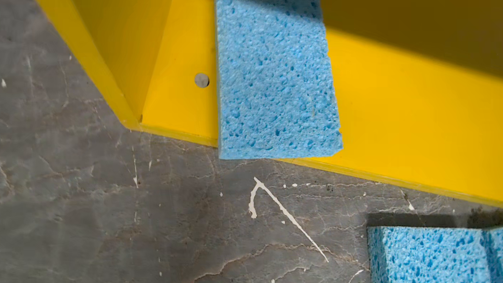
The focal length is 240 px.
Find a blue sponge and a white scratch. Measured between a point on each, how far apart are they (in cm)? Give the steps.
Blue sponge: at (279, 118), depth ≈ 14.7 cm
White scratch: at (260, 184), depth ≈ 16.2 cm
Offset in the image plane ≈ 4.0 cm
Depth offset = 16.2 - 14.7 = 1.5 cm
Distance = √(offset in the image plane² + depth offset²) = √(4.0² + 1.5²) = 4.3 cm
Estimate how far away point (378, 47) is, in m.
0.187
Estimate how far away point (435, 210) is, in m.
0.178
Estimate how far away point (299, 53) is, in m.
0.159
